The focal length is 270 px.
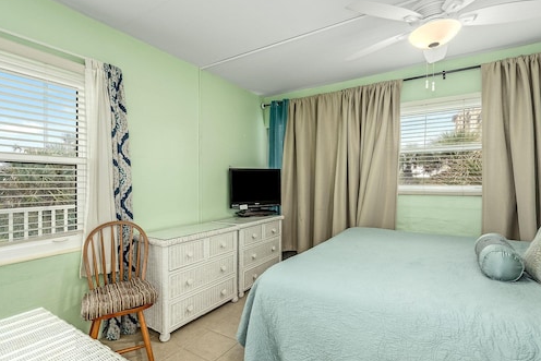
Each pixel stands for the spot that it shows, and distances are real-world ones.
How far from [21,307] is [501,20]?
3.48m

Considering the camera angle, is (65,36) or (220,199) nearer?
(65,36)

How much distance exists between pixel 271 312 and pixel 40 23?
7.78 ft

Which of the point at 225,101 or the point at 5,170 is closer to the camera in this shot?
the point at 5,170

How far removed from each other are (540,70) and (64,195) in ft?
13.4

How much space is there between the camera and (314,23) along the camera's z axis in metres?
2.24

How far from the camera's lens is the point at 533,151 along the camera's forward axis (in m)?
2.58

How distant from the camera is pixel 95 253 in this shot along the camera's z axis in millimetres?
1957

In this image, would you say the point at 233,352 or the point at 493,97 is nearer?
the point at 233,352

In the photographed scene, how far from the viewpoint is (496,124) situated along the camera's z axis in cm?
271

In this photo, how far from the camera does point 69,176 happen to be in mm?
1942

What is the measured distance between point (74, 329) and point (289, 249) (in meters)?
2.93

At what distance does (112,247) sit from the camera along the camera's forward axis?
78.5 inches

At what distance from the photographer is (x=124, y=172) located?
2200 millimetres

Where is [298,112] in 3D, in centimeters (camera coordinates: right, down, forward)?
(36, -91, 372)

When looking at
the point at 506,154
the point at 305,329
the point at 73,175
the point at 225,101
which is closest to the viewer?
the point at 305,329

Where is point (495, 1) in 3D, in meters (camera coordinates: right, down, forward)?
(1.56, -1.24, 2.01)

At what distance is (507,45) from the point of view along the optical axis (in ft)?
8.79

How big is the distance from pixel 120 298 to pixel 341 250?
1.59 m

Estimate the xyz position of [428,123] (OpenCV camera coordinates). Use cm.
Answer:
(172, -63, 314)

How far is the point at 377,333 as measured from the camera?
1255mm

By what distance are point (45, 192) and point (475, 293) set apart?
8.58ft

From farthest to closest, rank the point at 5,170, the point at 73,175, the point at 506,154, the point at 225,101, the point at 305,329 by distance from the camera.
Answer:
1. the point at 225,101
2. the point at 506,154
3. the point at 73,175
4. the point at 5,170
5. the point at 305,329
